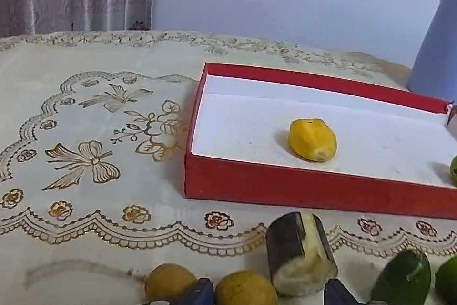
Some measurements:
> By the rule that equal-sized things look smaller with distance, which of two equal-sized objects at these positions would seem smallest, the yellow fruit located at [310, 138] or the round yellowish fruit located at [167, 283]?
the yellow fruit
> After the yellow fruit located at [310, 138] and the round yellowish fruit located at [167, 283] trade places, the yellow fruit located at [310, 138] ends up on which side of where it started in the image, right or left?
left
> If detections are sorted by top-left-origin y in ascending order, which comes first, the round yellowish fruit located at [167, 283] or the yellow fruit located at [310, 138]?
the yellow fruit
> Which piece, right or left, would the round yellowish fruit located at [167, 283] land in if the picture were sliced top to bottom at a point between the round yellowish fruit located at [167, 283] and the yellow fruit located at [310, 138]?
left
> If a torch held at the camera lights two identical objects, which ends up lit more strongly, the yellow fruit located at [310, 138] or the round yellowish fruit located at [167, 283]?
the round yellowish fruit
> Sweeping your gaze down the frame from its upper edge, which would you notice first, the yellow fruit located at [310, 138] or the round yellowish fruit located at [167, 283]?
the yellow fruit
